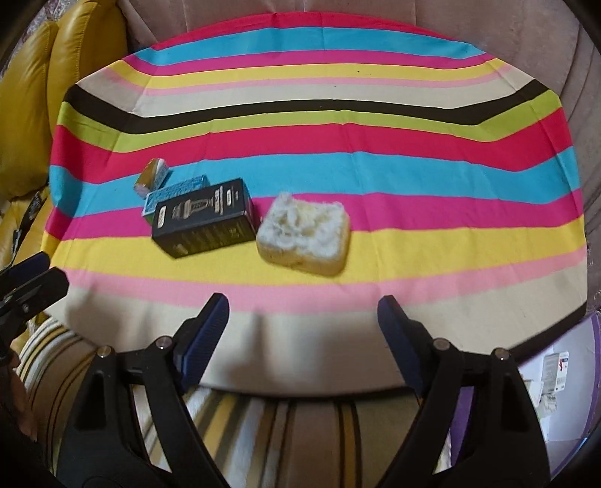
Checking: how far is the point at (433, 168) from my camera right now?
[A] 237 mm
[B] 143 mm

A

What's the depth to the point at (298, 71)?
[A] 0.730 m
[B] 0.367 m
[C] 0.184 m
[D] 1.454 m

B

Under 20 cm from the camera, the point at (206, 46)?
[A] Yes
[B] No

B

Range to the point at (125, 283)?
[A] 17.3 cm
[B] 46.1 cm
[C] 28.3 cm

A

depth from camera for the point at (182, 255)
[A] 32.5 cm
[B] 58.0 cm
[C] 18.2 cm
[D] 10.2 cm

C

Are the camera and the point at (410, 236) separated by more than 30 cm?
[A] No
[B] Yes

A

